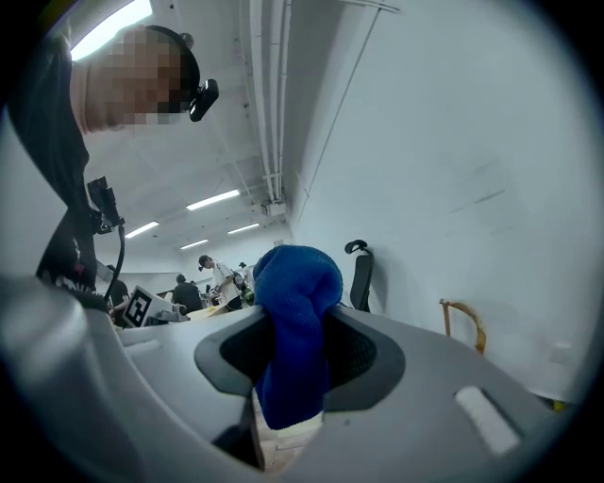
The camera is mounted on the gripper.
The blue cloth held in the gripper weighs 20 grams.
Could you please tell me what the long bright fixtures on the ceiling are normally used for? They are normally used to light up the room.
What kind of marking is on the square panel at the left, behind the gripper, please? A black-and-white block pattern
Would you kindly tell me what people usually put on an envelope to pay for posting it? A postage stamp
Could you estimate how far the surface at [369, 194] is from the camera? Looks like 106 cm.
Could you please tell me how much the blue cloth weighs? The blue cloth weighs 20 grams.
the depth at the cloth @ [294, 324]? Around 8 cm.
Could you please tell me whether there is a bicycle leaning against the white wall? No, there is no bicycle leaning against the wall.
